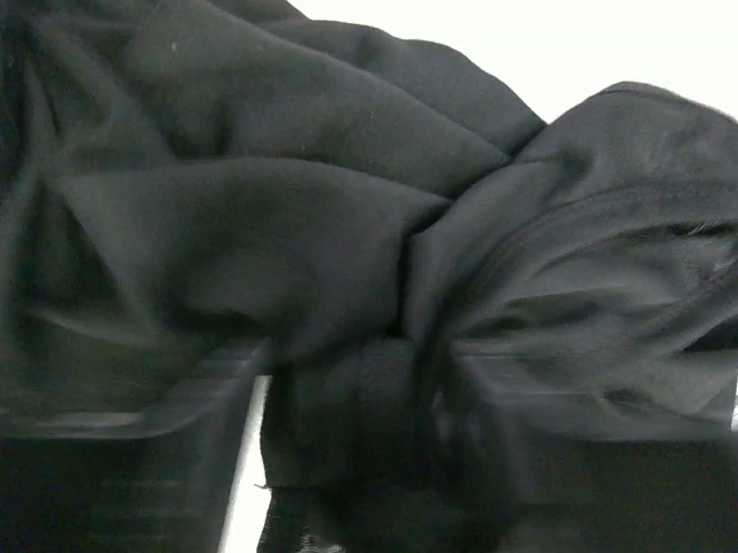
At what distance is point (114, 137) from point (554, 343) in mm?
133

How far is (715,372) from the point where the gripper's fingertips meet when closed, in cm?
11.8

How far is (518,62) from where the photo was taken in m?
0.149

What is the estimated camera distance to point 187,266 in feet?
0.393

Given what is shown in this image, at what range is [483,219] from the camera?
12.5 centimetres

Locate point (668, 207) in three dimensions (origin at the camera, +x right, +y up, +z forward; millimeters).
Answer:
(85, 21, 128)

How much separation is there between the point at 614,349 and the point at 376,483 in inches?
3.19

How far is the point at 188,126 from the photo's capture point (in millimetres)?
122

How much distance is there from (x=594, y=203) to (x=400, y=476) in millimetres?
92

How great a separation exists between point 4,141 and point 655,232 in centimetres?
18.1

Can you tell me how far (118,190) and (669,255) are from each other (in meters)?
0.157

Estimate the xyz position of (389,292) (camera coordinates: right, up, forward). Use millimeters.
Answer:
(5, -3, 124)

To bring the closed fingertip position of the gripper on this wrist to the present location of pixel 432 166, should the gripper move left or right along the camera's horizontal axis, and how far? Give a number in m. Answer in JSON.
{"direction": "right", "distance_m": 0.020}

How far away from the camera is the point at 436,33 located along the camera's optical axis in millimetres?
144

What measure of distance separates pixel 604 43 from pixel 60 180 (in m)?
0.174

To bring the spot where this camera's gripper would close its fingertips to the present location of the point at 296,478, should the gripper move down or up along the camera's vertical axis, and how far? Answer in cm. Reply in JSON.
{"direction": "down", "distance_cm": 3.5}

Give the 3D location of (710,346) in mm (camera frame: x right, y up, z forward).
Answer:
(113, -22, 148)

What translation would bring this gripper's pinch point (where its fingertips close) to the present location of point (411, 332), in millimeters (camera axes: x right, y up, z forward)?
(13, 5, -25)

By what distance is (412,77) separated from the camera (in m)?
0.133

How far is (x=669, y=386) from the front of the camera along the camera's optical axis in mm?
147

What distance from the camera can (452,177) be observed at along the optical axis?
0.131 m

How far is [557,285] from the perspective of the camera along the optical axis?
0.125 metres

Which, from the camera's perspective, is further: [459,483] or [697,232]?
[697,232]
